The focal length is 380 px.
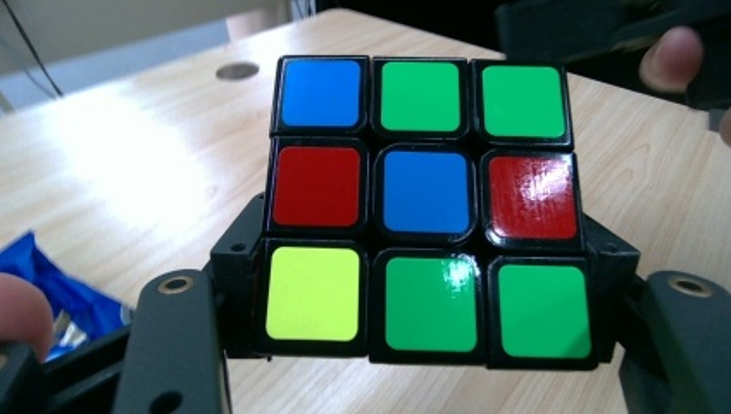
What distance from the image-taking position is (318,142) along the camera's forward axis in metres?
0.078

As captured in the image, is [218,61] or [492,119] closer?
[492,119]

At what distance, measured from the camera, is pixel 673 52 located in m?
0.128

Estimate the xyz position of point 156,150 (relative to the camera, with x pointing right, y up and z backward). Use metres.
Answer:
(-0.178, 0.048, -0.317)

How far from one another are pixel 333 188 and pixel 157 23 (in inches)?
68.84

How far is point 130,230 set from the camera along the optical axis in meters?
0.249

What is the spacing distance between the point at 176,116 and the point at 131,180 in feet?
0.318

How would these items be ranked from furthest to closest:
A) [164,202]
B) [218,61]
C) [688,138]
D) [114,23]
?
[114,23] > [218,61] > [688,138] > [164,202]

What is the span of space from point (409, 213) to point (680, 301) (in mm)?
47

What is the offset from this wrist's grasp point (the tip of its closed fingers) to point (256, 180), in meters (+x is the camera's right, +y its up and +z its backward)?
(-0.094, 0.023, -0.175)

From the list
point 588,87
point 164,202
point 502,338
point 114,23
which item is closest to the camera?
point 502,338

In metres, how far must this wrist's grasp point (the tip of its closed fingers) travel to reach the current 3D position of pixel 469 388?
0.112

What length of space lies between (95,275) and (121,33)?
59.91 inches

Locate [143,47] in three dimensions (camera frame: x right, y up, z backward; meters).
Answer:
(-0.867, 0.626, -1.455)

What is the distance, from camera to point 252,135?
33.3 cm

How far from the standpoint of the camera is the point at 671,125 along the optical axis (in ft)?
1.130

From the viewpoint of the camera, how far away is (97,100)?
15.02 inches

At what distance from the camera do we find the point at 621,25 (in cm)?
13.4

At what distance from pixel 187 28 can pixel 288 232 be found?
1.813m

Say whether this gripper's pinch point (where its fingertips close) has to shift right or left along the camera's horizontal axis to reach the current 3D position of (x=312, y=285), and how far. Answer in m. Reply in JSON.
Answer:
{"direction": "left", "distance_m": 0.020}

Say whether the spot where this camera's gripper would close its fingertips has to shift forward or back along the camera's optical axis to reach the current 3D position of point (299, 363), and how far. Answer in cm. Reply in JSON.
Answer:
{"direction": "forward", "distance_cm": 7.2}

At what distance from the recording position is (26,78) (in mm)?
1225

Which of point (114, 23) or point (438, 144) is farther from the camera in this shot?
point (114, 23)

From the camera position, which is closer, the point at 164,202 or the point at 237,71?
the point at 164,202

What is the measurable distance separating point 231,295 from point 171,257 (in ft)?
0.608

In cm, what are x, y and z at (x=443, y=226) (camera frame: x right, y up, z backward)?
(1.5, -0.4, -7.2)

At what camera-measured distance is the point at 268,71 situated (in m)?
0.431
